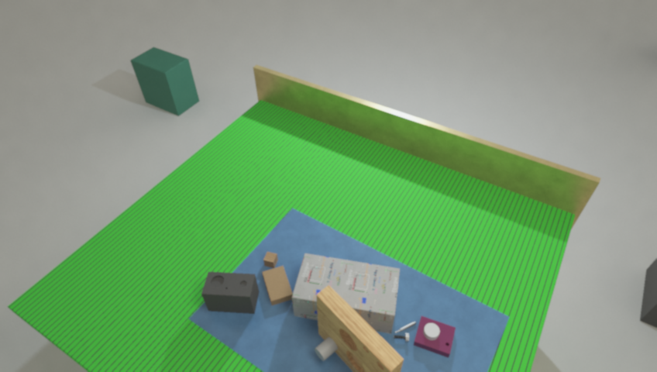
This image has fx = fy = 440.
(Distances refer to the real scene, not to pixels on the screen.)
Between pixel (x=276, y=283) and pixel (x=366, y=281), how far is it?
22.4 centimetres.
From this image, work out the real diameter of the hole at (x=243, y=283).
1.6 centimetres.
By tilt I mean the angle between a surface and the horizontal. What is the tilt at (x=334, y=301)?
0°.
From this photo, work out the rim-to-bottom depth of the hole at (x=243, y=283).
0.4 centimetres.
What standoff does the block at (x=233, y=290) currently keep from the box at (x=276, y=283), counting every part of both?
1.9 centimetres.
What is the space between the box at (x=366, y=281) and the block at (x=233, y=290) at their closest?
9.3 centimetres.
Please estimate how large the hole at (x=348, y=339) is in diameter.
5.1 centimetres.
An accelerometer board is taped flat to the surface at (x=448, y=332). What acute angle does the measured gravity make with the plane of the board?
90°.
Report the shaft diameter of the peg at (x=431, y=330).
3.3 centimetres.
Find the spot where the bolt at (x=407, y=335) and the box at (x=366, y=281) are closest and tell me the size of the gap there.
0.8 centimetres.
